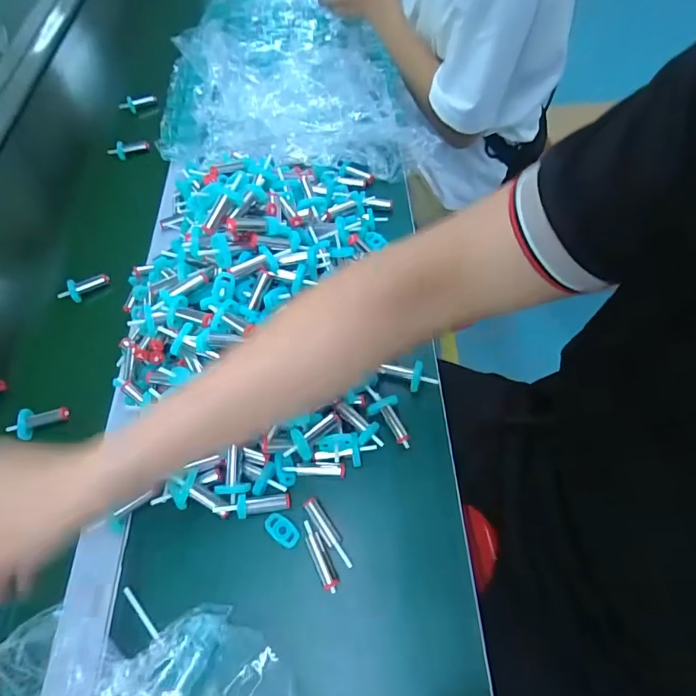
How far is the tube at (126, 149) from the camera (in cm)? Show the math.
Edges: (106, 151), (149, 150)
Actual span ≈ 6.7 cm
Span in pixels = √((149 - 106)² + (151 - 150)²) = 43 px
Focal length ≈ 430 px
Distance from the camera = focal length × actual span / span in pixels = 430 × 6.7 / 43 = 67.0 cm
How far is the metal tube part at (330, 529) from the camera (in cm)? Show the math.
Edges: (306, 500), (352, 567)
Actual span ≈ 6.9 cm
Span in pixels = √((352 - 306)² + (567 - 500)²) = 81 px
Distance from the camera = focal length × actual span / span in pixels = 430 × 6.9 / 81 = 36.6 cm
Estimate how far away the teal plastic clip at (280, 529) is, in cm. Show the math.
Edges: (266, 518), (297, 543)
Actual span ≈ 3.5 cm
Span in pixels = √((297 - 266)² + (543 - 518)²) = 40 px
Distance from the camera = focal length × actual span / span in pixels = 430 × 3.5 / 40 = 37.6 cm
